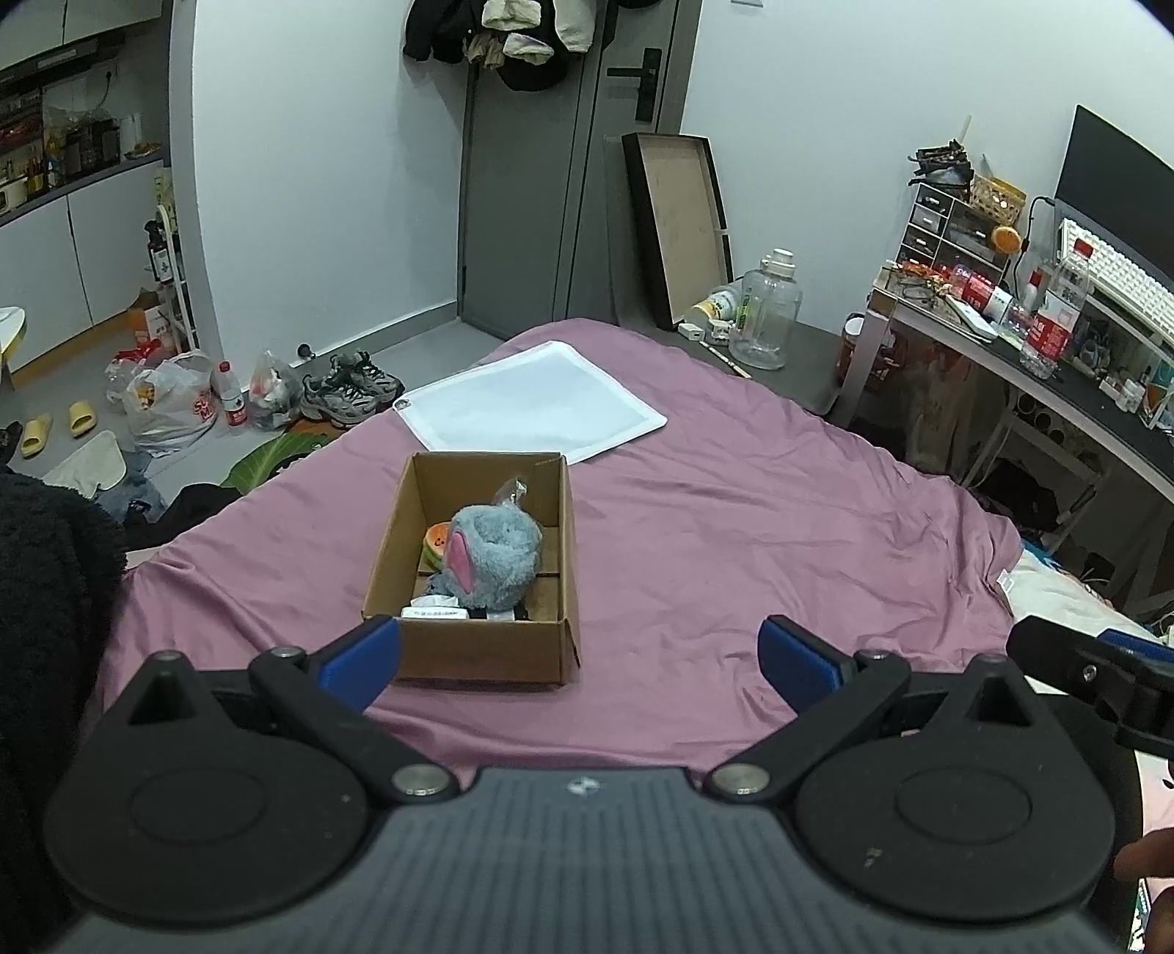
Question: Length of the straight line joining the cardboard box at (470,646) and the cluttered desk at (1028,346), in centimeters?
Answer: That's roughly 81.5 centimeters.

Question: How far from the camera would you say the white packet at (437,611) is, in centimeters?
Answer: About 39.2 centimeters from the camera.

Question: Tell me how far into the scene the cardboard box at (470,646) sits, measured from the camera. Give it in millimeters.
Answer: The camera is 382 millimeters from the cardboard box at (470,646).

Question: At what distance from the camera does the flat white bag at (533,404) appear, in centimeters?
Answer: I'd say 73.5 centimeters.

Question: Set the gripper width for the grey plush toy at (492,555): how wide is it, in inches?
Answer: Approximately 3.1 inches.

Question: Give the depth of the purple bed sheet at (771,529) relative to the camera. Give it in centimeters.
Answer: Roughly 59.5 centimeters from the viewpoint.

